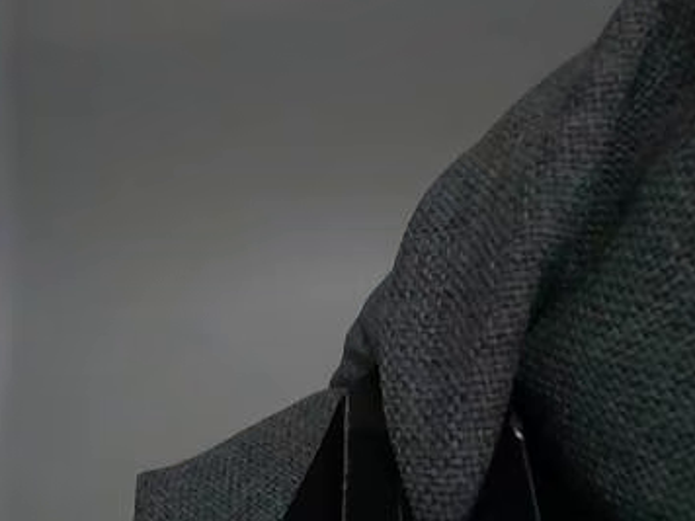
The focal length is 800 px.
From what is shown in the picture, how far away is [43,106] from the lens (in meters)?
0.45

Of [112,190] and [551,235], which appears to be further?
[112,190]

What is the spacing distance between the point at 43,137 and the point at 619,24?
0.43 metres

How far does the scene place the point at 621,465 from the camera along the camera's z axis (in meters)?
0.08

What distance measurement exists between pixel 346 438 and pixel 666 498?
0.109 feet

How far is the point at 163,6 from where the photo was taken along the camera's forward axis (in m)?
0.45

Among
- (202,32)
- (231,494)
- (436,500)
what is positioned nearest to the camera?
(436,500)

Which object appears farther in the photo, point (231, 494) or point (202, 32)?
point (202, 32)

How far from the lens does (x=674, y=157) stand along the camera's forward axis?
7.8 cm

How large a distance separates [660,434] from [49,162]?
0.44 metres

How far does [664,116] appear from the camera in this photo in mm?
81

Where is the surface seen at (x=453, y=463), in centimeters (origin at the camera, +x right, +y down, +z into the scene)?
(1.1, 2.1, 7.9)

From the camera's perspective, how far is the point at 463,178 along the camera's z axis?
0.09 metres

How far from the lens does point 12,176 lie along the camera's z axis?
18.15 inches

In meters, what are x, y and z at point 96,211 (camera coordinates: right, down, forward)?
(-0.150, -0.029, 0.481)

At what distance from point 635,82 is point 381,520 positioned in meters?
0.05

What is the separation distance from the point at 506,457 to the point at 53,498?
422 mm

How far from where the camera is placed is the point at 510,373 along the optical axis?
8.1 cm

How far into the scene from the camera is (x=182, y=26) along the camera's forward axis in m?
0.46

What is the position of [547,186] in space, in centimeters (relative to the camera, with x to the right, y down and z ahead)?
(2.0, -0.7, 8.0)

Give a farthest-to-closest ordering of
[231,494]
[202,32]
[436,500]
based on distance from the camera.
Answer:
[202,32], [231,494], [436,500]

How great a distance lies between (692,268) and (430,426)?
0.03 m

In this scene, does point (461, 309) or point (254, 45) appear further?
point (254, 45)
